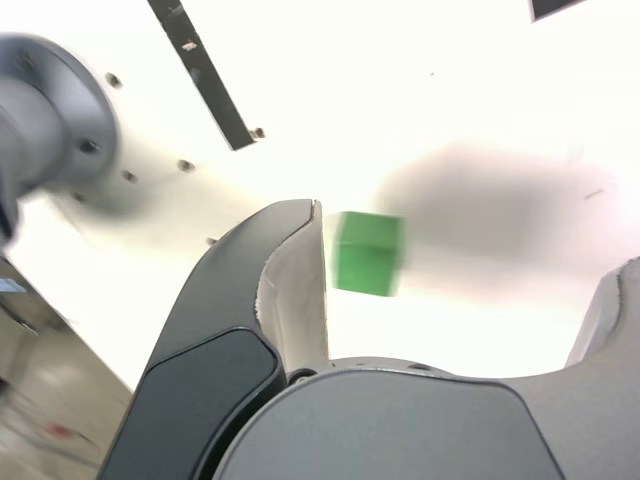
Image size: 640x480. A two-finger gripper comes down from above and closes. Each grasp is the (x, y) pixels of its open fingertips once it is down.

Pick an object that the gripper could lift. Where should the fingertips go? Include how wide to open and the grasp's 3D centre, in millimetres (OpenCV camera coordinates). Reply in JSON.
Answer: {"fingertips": [[326, 239], [415, 251]], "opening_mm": 62, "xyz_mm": [37, 3, 274]}

